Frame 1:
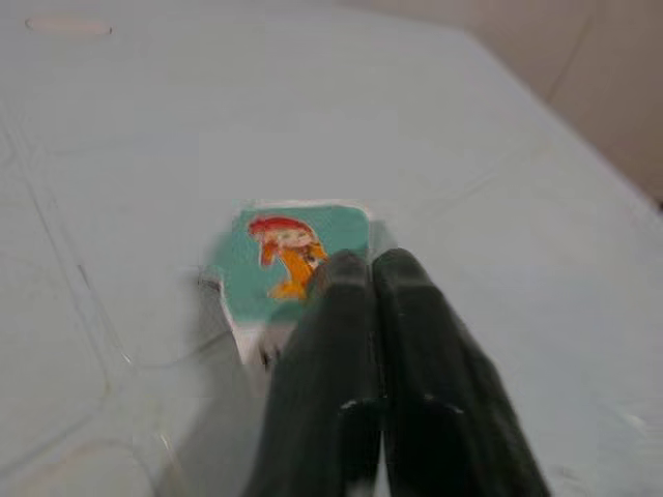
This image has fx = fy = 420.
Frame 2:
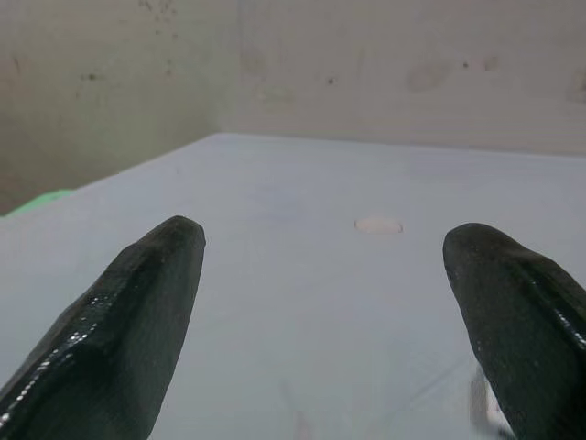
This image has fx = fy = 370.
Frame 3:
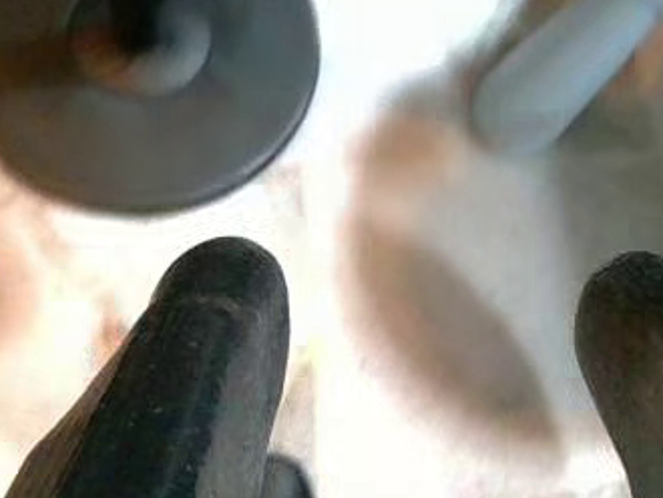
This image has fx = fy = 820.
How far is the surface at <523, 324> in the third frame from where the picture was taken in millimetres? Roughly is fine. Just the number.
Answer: 695
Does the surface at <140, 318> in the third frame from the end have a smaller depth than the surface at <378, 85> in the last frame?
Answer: yes
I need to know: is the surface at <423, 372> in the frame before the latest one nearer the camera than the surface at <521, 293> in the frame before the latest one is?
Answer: no
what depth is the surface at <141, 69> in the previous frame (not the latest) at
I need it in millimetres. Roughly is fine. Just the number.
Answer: 894
